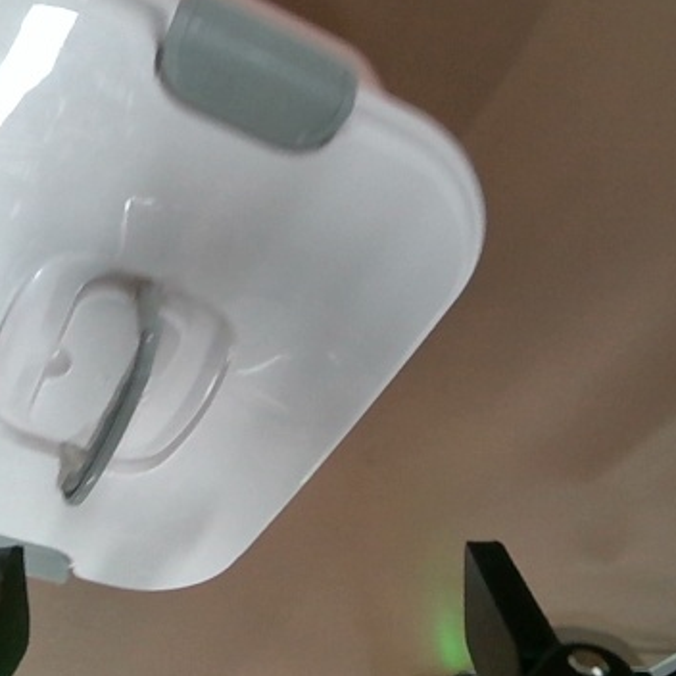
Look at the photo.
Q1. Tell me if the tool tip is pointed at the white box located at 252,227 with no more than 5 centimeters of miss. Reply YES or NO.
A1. NO

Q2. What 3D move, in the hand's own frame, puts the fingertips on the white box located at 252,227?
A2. left 0.4 centimeters, then up 6.8 centimeters, then forward 12.6 centimeters

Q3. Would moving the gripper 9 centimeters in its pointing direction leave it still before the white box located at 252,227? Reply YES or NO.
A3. YES

